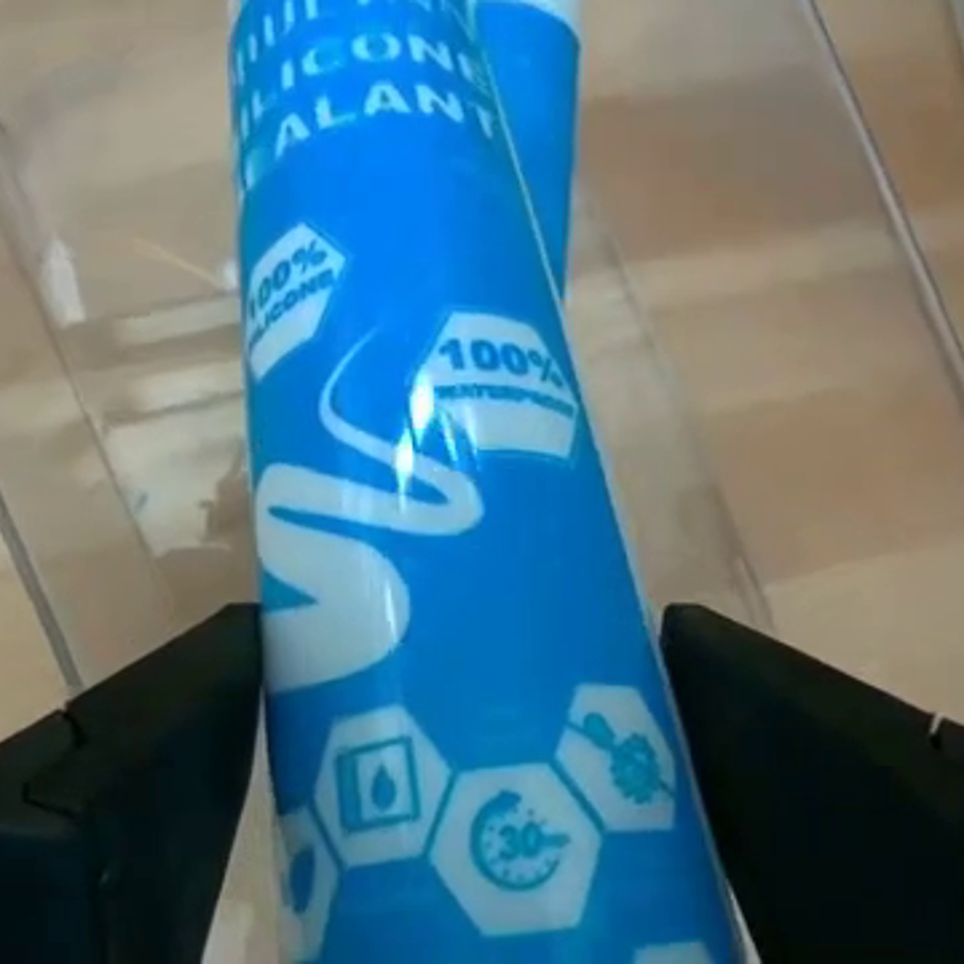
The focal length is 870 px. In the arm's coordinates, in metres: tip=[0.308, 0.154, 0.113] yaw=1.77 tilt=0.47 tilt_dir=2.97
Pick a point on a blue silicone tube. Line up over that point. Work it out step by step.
Blue silicone tube: at (413, 459)
Spot straight below the gripper: (435, 643)
Error right in the picture ≈ -0.006 m
Error up in the picture ≈ 0.022 m
Picture right, in the arm's axes = (cos(yaw), sin(yaw)) = (cos(1.77), sin(1.77)) = (-0.198, 0.980)
Picture up, in the arm's axes = (-sin(yaw), cos(yaw)) = (-0.980, -0.198)
Move = error right × picture right + error up × picture up = -0.006 × (-0.198, 0.980) + 0.022 × (-0.980, -0.198) = (-0.020, -0.010) m
Goal = tip + move = (0.308, 0.154) + (-0.020, -0.010) = (0.288, 0.144) m
Length of the move = √((-0.020)² + (-0.010)²) = 0.022 m
Lined up before moving (within 0.02 m)? 0.022 ≥ 0.02, so no
